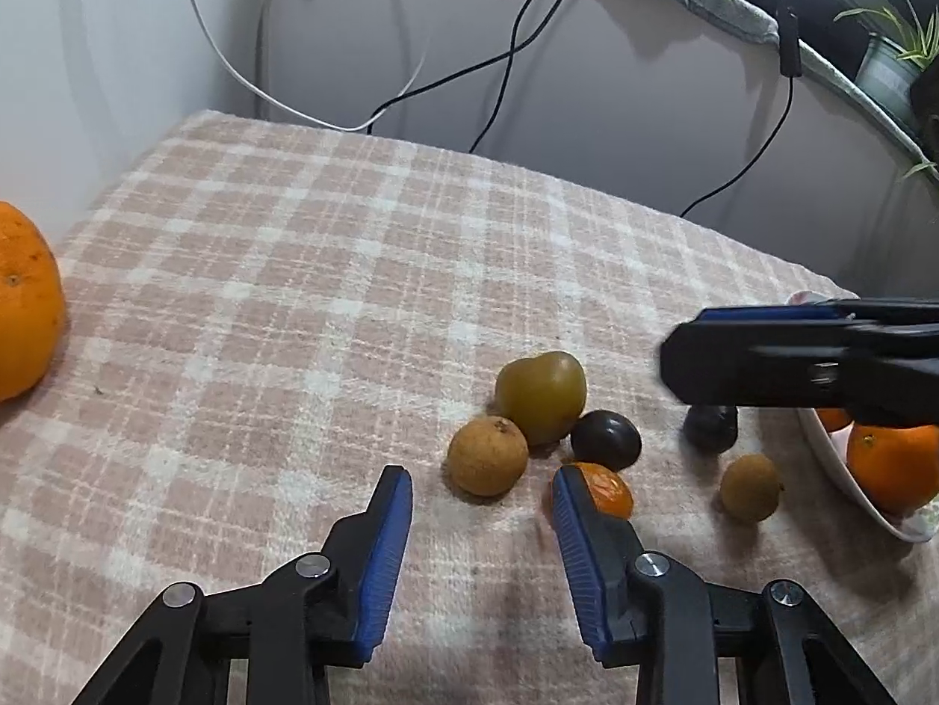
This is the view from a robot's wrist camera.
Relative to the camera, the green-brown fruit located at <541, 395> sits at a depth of 14.9cm.
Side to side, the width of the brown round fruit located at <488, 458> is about 2.4cm.
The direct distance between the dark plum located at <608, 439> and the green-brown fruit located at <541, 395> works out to 2.8cm.
